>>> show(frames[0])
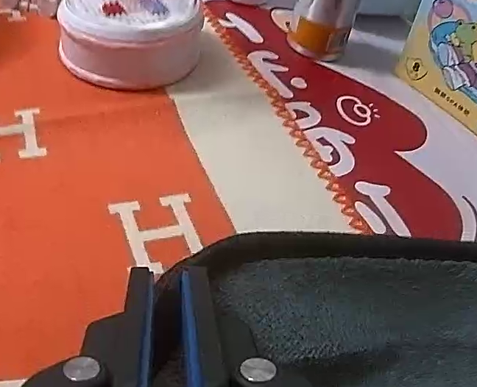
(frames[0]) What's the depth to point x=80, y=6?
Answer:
about 27.8 cm
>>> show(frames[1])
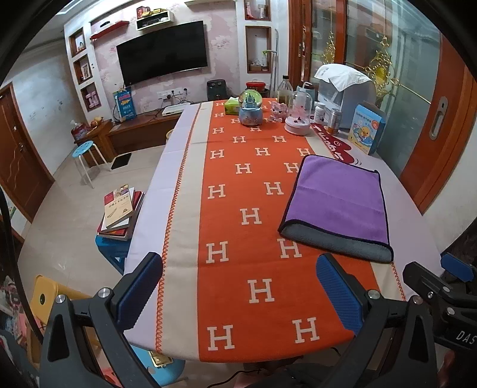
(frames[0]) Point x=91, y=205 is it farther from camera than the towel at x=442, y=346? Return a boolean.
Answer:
true
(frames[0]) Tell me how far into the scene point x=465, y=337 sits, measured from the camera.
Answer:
about 19.6 cm
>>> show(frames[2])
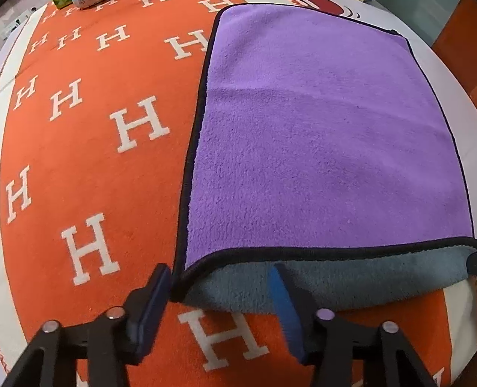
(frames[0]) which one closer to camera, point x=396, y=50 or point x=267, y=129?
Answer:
point x=267, y=129
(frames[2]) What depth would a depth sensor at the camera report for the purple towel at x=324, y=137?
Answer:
about 16.6 cm
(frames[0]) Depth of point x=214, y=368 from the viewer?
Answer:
about 8.0 cm
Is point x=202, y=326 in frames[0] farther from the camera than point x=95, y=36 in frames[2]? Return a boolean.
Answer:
false
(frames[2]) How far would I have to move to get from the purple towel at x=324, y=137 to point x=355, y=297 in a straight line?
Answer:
about 11.8 cm
